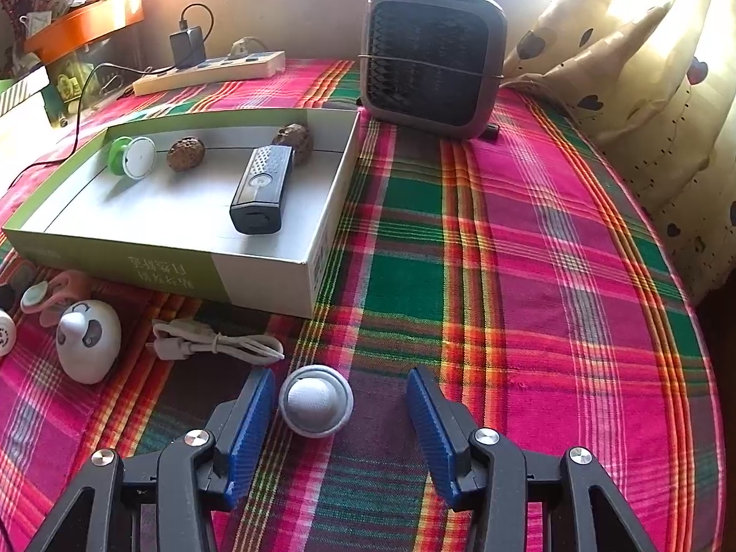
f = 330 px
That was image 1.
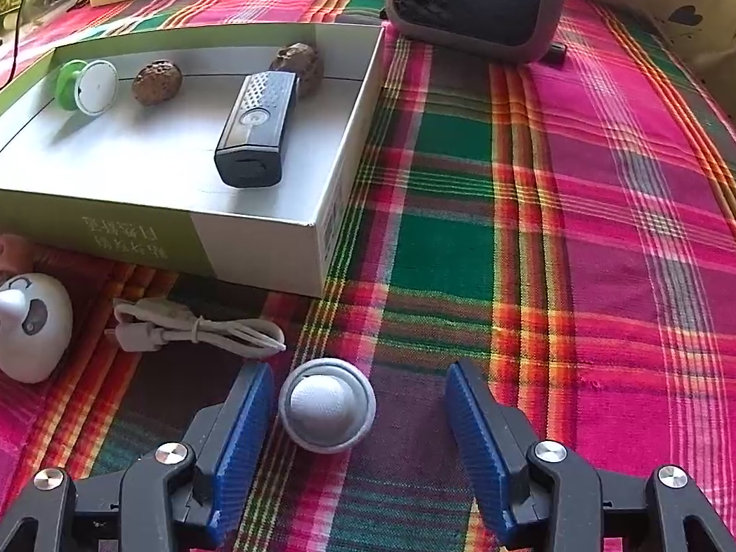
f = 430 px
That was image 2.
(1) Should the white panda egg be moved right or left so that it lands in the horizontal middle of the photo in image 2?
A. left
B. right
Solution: B
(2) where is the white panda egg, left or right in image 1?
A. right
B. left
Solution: B
